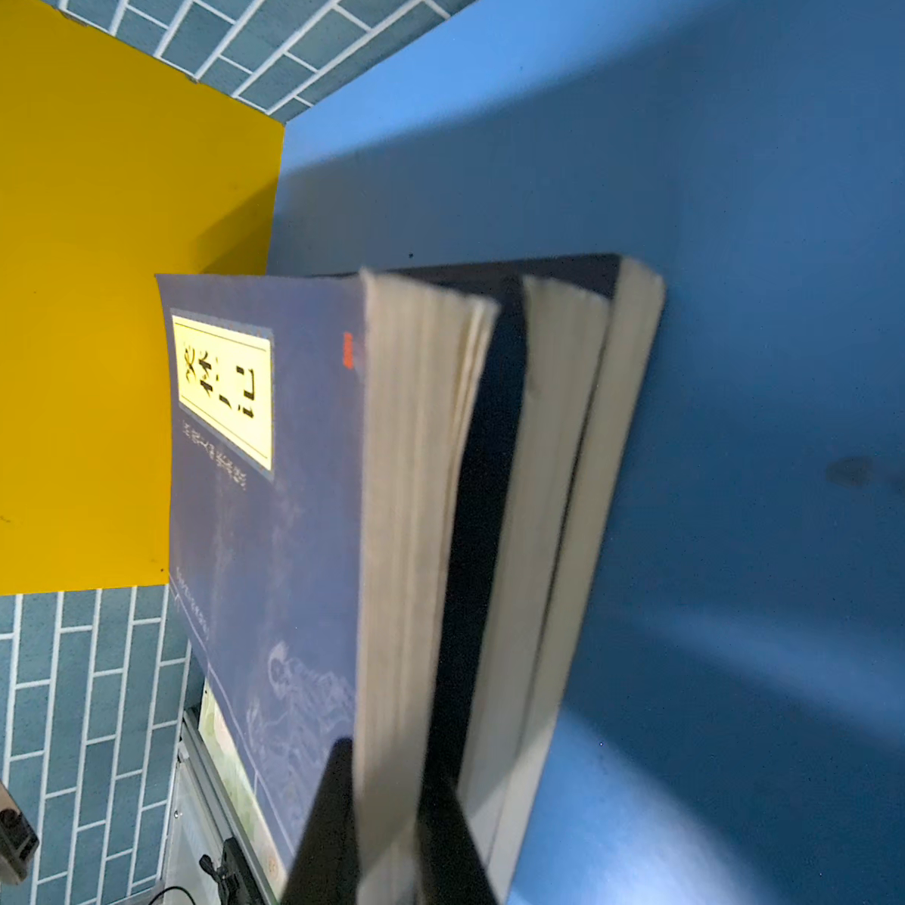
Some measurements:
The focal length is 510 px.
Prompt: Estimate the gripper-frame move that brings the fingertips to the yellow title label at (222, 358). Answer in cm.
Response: left 4.5, up 4.7, forward 9.1

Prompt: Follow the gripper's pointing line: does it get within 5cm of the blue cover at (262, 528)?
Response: yep

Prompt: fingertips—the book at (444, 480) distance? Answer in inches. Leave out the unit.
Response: 2.2

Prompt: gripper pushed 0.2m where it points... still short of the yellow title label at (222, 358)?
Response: nope

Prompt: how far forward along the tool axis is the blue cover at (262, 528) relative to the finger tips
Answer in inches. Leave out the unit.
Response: 2.1

